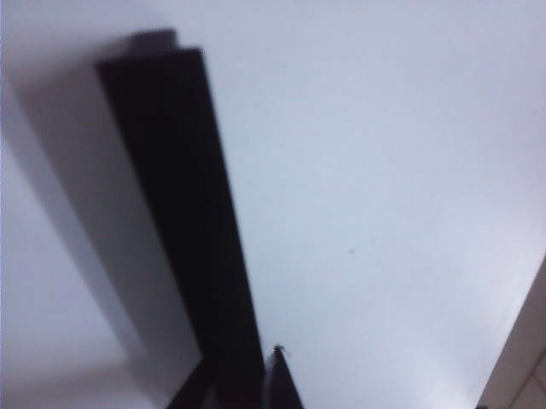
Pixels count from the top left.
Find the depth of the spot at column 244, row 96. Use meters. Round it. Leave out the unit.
0.07
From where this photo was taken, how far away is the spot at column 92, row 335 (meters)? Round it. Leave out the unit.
0.09
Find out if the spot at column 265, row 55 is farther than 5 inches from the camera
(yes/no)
No.
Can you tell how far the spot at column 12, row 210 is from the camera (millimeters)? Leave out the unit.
70
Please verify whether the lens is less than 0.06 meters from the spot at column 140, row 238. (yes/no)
No.
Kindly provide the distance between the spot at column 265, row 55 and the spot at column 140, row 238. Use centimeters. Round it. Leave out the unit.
4
